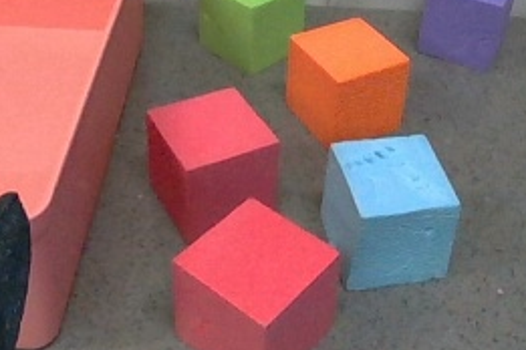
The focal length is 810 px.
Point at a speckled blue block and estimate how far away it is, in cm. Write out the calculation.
Position in the image: (391, 214)
Edge pixels: (381, 137), (400, 284)
Size in the image = √((400 - 381)² + (284 - 137)²) = 148 px
Physical size ≈ 8.4 cm
Distance = focal length · physical size / size in the image = 810 · 8.4 / 148 = 46.0 cm
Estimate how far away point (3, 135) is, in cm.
55.1
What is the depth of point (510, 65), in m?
0.657
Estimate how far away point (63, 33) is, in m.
0.660
